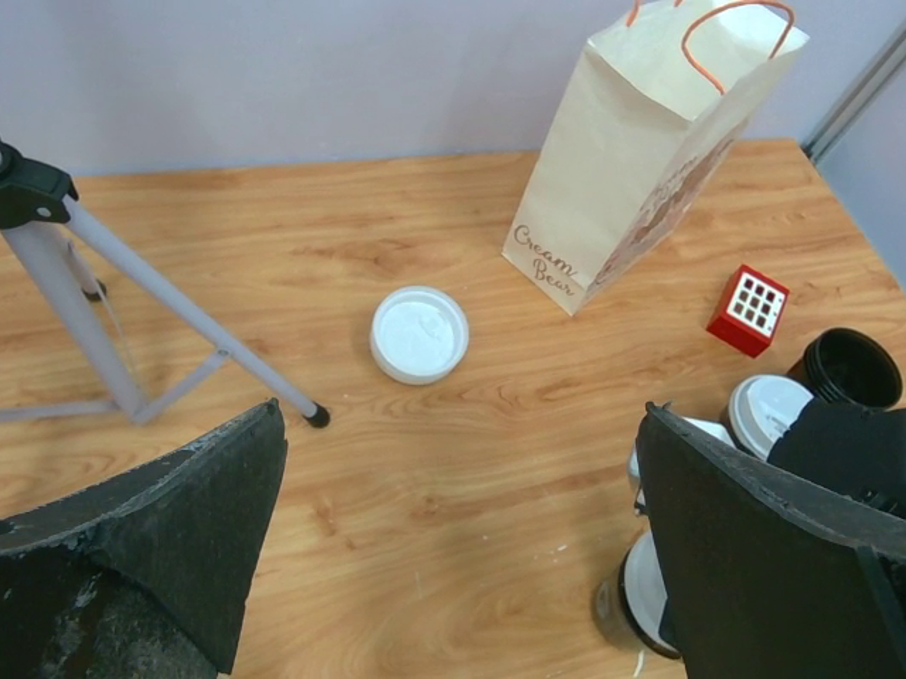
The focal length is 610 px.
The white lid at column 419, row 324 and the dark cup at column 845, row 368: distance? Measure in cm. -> 42.8 centimeters
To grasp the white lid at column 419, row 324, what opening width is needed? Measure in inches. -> 3.6 inches
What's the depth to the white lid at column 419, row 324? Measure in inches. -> 23.3 inches
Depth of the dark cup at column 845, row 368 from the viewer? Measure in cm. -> 60.9 centimeters
